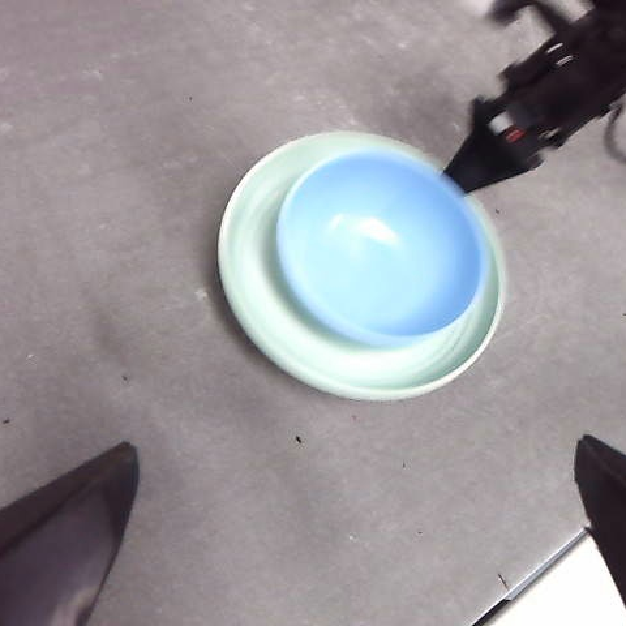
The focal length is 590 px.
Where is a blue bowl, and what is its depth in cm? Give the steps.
Position in the image: (381, 244)
Endpoints: (336, 158), (425, 334)
Size in pixels = √((425 - 336)² + (334 - 158)²) = 197 px
Physical size ≈ 14.7 cm
Depth = focal length × physical size / size in pixels = 590 × 14.7 / 197 = 44.0 cm
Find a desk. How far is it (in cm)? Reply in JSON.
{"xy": [90, 194], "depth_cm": 47.5}
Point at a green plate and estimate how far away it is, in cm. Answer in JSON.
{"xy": [257, 281], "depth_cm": 42.3}
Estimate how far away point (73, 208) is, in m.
0.465
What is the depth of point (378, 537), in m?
0.376
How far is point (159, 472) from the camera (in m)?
0.370
